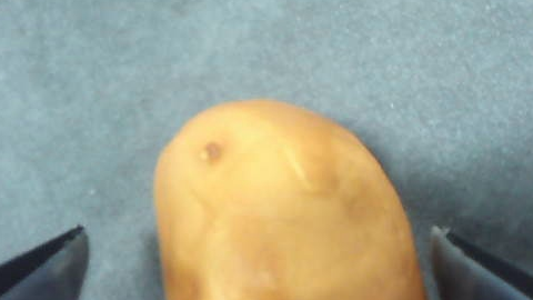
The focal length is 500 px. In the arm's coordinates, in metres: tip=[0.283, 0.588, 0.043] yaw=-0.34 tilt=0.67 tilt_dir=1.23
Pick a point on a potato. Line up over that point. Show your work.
Potato: pixel (288, 257)
Where the gripper would land: (268, 239)
Error right in the image ≈ 0.004 m
Error up in the image ≈ -0.006 m
Image right, in the arm's axes = (cos(yaw), sin(yaw)) = (cos(-0.34), sin(-0.34)) = (0.943, -0.333)
Image up, in the arm's axes = (-sin(yaw), cos(yaw)) = (0.333, 0.943)
Move = error right × image right + error up × image up = 0.004 × (0.943, -0.333) + (-0.006) × (0.333, 0.943) = (0.002, -0.007) m
New position = tip + move = (0.283, 0.588) + (0.002, -0.007) = (0.285, 0.581) m
Length of the move = √(0.002² + (-0.007)²) = 0.007 m
Lined up to begin with (within 0.02 m)? 0.007 < 0.02, so yes
